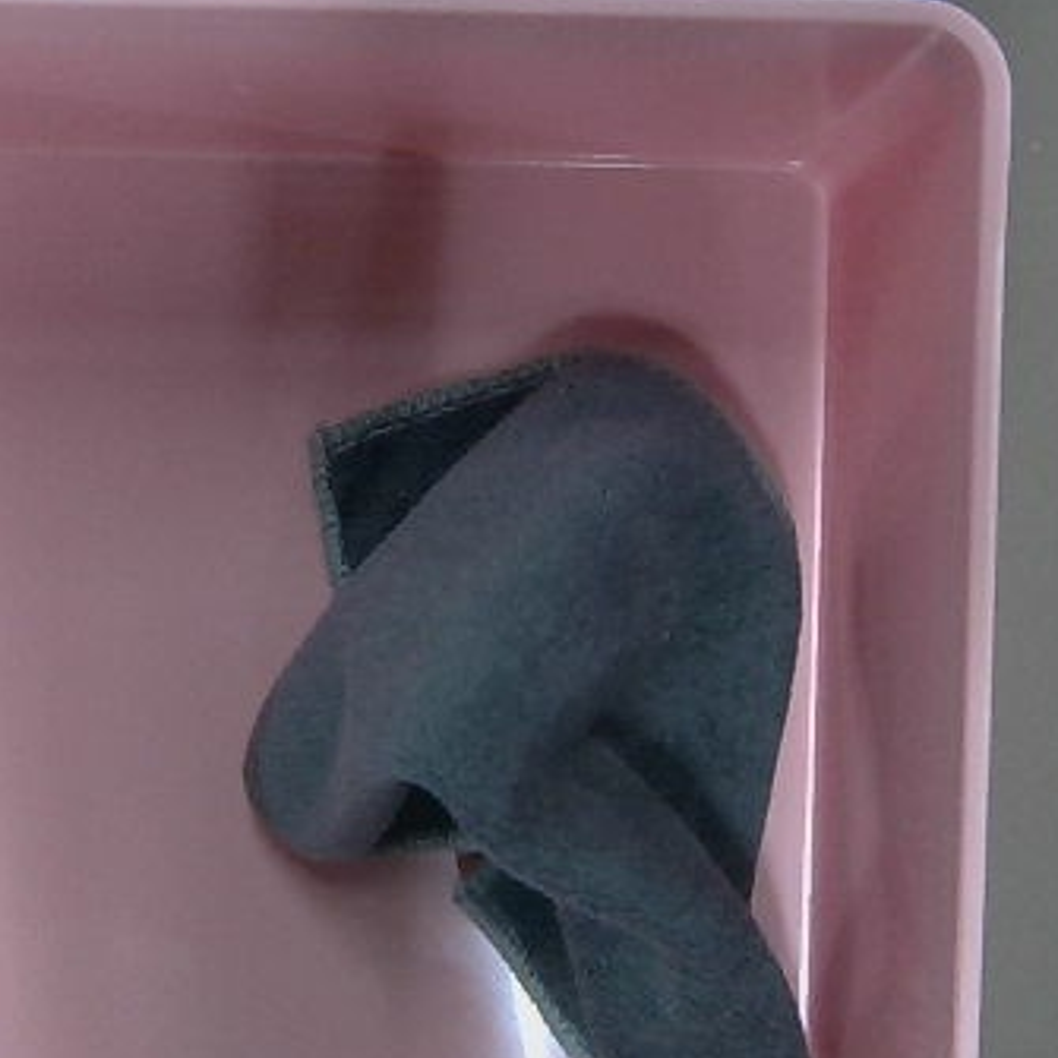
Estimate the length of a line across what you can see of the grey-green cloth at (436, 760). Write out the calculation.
Real span: about 11.6 cm
Opposite edges: (247, 764), (774, 753)
Apparent span = sqrt((774 - 247)^2 + (764 - 753)^2) = 527 px
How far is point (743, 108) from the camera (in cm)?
28.8
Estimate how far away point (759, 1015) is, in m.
0.30
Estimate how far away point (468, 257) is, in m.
0.33
